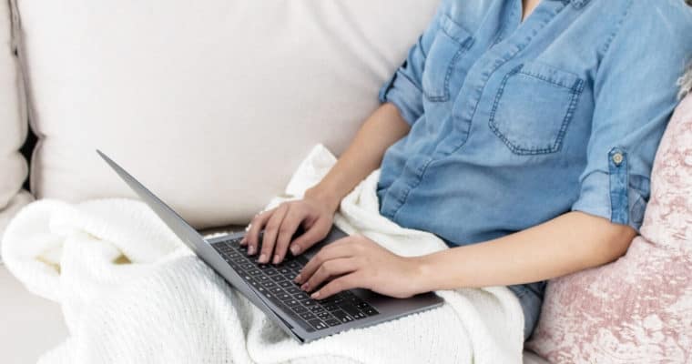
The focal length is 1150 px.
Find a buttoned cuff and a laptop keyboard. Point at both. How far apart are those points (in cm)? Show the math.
Buttoned cuff: at (615, 193), depth ≈ 120.6 cm
Laptop keyboard: at (291, 292), depth ≈ 122.5 cm
Gap across the image ≈ 35.6 cm
Depth gap = 122.5 - 120.6 = 1.9 cm
Distance = sqrt(gap across the image^2 + depth gap^2) = sqrt(35.6^2 + 1.9^2) = 35.7 cm
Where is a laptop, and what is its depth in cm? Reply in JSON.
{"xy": [279, 278], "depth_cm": 126.0}
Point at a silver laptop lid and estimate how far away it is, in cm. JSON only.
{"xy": [197, 243], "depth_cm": 114.7}
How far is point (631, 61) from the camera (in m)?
1.21
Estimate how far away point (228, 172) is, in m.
1.50
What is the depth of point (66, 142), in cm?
146.7
